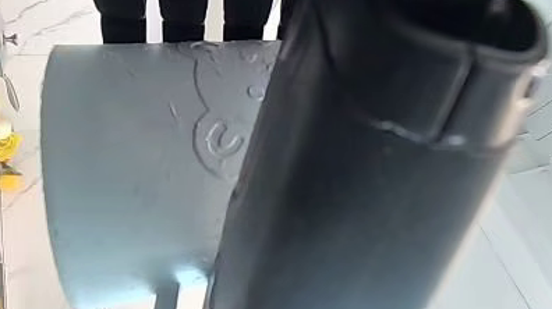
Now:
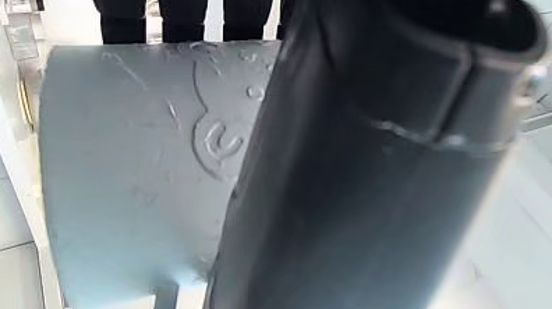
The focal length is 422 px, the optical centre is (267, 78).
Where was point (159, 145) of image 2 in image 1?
moved
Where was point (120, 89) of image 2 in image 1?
moved
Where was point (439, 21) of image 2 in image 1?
on the gripper
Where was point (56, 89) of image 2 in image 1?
moved
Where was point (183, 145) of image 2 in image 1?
moved
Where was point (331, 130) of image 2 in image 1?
on the gripper
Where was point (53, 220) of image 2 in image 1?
moved
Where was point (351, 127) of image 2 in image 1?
on the gripper
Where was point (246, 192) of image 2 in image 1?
on the gripper
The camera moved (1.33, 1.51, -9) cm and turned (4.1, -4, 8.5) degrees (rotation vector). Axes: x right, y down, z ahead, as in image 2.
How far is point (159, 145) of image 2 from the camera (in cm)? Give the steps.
Match in image 1: it moved, so can't triangulate
Depth ≈ 9.7 cm
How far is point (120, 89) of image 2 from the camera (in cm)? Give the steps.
Match in image 1: it moved, so can't triangulate
Depth ≈ 10.0 cm
